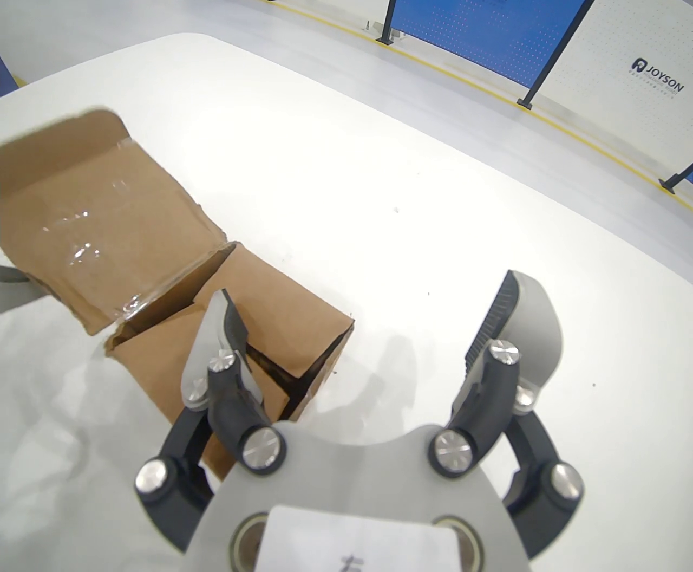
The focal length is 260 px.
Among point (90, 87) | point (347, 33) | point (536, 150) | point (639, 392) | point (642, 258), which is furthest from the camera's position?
point (347, 33)

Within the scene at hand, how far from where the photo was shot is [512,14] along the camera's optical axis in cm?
191.2

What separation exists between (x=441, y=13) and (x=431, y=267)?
9.797ft

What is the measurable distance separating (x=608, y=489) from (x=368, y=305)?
0.760ft

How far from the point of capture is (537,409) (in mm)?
204

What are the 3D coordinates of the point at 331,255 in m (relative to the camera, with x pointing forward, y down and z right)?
(0.242, -0.014, -0.022)

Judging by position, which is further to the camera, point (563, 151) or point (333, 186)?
point (563, 151)

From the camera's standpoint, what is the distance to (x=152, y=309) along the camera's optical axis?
119 millimetres

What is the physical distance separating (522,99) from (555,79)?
0.282m

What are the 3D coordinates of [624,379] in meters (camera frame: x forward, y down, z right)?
(0.237, 0.106, 0.258)

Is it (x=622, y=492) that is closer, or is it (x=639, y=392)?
(x=622, y=492)

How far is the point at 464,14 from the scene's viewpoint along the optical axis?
2.076 meters

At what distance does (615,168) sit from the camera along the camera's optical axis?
2.126m

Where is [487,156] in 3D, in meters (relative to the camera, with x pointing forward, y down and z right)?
(1.722, -0.753, 0.873)

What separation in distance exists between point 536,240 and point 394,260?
195mm

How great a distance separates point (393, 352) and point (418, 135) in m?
0.334

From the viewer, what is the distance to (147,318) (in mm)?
119

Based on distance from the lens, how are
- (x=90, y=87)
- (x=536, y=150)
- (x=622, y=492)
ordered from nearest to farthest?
(x=622, y=492) < (x=90, y=87) < (x=536, y=150)

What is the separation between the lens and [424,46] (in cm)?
241.8

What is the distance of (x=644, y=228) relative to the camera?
1703 mm

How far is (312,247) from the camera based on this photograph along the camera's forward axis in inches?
9.55

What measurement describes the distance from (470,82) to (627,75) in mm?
1194
